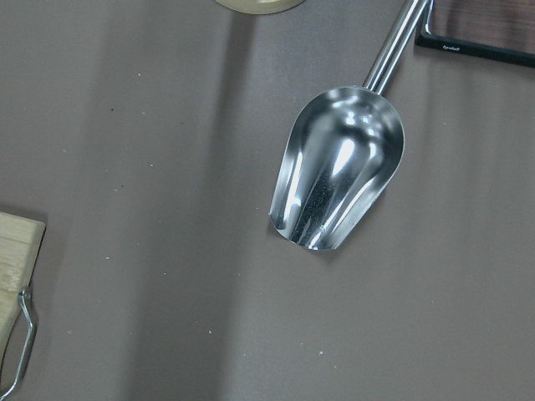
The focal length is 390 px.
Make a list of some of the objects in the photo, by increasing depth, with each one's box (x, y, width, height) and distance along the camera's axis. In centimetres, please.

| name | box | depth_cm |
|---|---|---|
| metal scoop | [269, 0, 158, 250] | 34.7 |
| wooden block | [0, 212, 45, 146] | 34.8 |
| metal wire handle | [0, 287, 37, 114] | 34.9 |
| black tray | [415, 0, 120, 67] | 37.7 |

